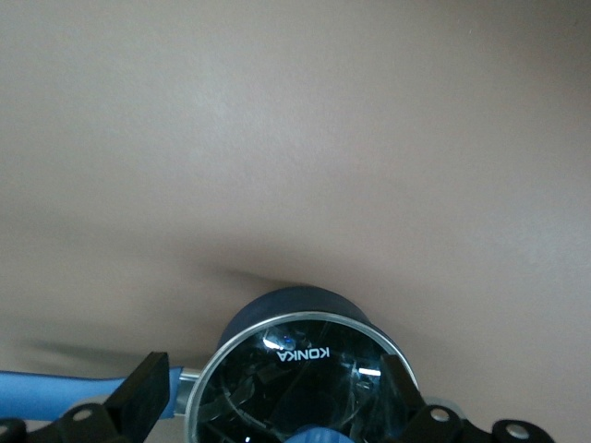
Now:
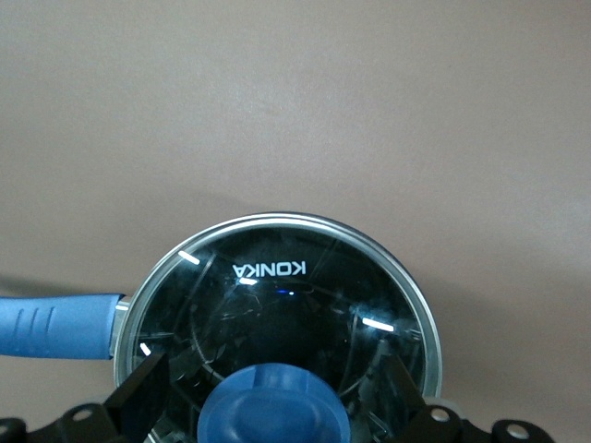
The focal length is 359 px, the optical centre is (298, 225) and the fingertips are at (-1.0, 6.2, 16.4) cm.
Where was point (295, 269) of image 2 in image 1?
[321, 353]
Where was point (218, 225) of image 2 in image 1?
[263, 322]
